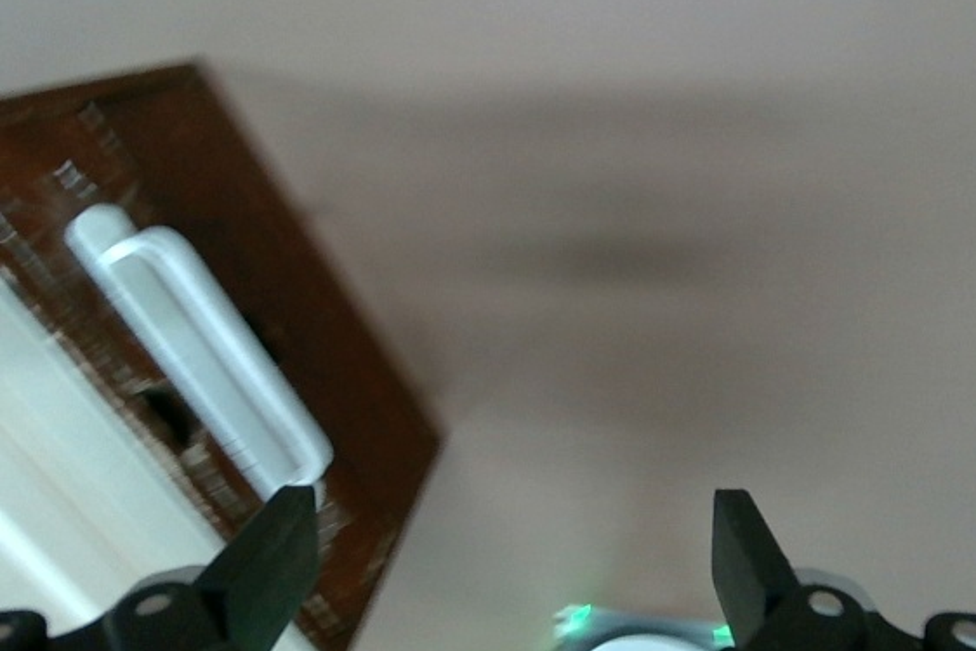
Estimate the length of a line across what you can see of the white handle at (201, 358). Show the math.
True size ~ 5.0 cm
Edge pixels: (172, 381), (247, 323)
Size in pixels = sqrt((247 - 172)**2 + (381 - 323)**2) = 95 px
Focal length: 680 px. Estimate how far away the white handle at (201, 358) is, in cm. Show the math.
Depth = focal length * true size / size in pixels = 680 * 5.0 / 95 = 35.8 cm
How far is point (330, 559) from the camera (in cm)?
41.4
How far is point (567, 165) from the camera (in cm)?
46.5
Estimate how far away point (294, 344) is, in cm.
45.6
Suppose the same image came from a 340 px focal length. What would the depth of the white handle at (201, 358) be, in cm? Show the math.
Depth = focal length * true size / size in pixels = 340 * 5.0 / 95 = 17.9 cm
